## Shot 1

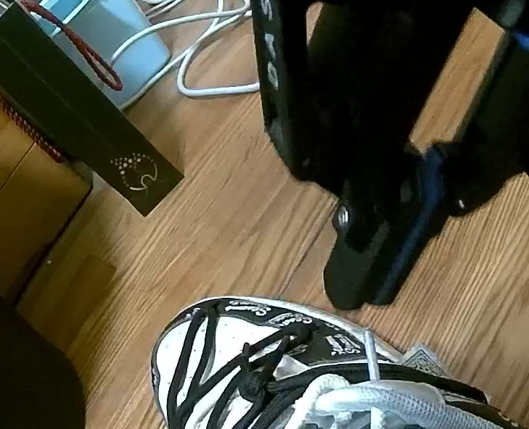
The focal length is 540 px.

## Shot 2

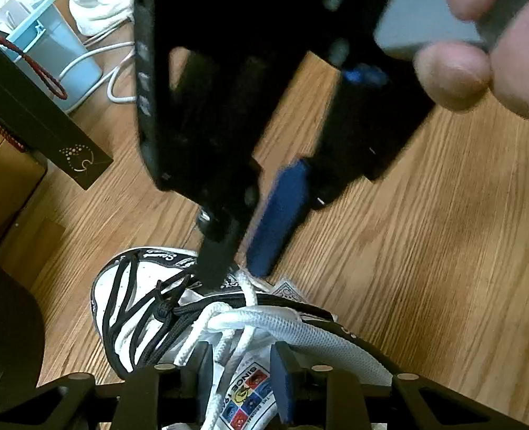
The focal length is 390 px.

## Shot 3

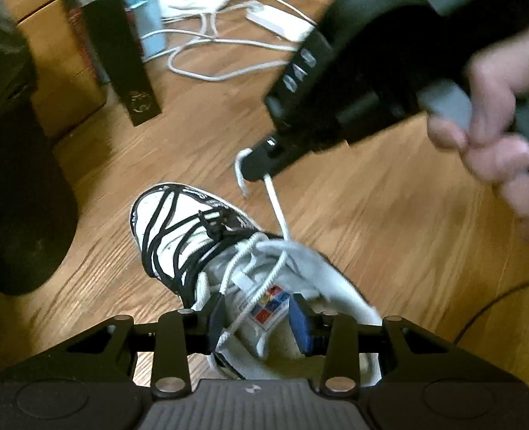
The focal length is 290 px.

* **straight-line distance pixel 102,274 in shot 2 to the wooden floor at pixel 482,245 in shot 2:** 0.27 m
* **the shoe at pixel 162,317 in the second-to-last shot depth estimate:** 0.20 m
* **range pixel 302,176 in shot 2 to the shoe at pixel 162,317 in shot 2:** 0.12 m
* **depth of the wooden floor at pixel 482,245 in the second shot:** 0.24 m
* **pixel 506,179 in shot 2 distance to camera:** 0.26 m
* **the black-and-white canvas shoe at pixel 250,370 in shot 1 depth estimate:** 0.23 m
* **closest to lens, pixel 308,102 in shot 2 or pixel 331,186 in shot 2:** pixel 331,186 in shot 2
